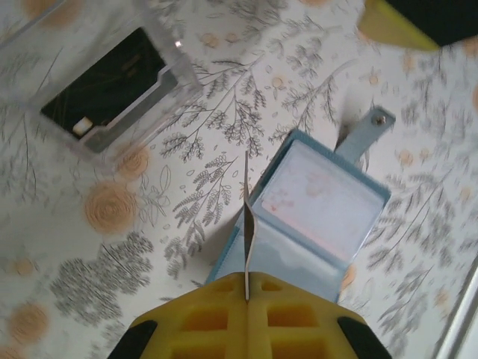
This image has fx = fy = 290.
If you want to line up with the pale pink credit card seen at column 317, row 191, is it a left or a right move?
right
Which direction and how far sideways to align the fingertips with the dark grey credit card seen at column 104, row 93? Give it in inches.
left 3.7 inches
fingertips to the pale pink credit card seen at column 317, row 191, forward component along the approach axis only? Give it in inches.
roughly 5.6 inches
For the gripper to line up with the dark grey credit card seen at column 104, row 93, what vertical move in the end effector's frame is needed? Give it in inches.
up 1.5 inches
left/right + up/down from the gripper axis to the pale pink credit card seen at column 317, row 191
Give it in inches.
right 2.4 inches, down 1.6 inches
